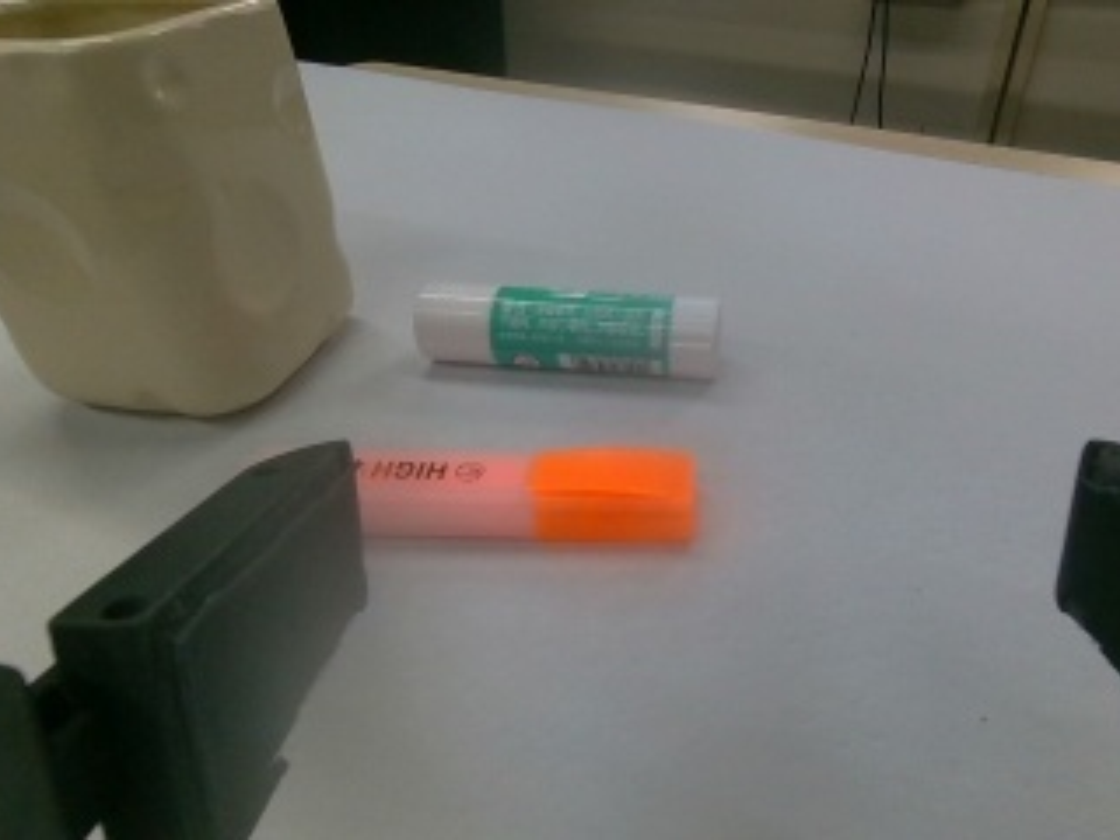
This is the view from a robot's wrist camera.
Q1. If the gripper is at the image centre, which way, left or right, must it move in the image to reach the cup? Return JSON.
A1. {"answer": "left"}

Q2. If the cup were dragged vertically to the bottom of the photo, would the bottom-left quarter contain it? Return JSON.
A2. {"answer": "yes"}

